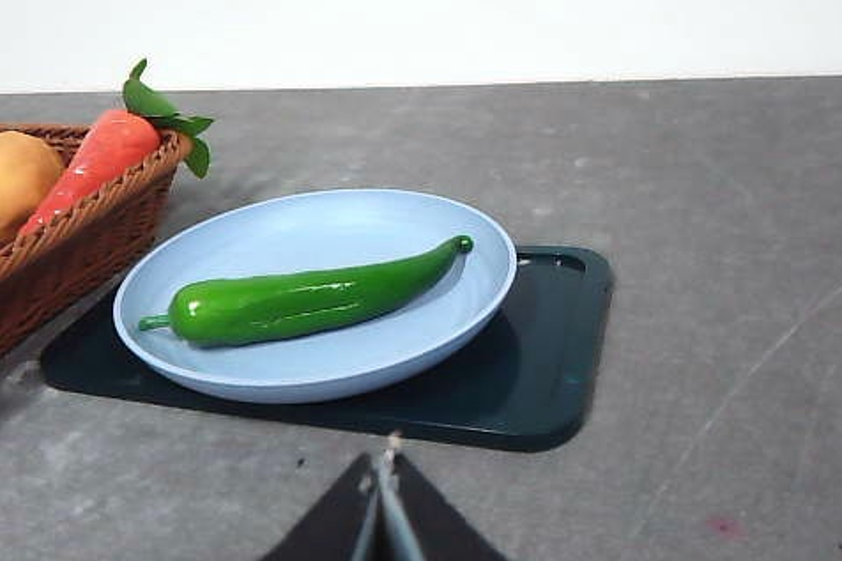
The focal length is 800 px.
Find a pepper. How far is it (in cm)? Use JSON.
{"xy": [305, 298], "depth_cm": 37.7}
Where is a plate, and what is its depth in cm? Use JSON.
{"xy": [331, 216], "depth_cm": 46.8}
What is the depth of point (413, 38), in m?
0.724
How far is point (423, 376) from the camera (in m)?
0.355
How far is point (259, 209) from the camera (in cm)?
46.7
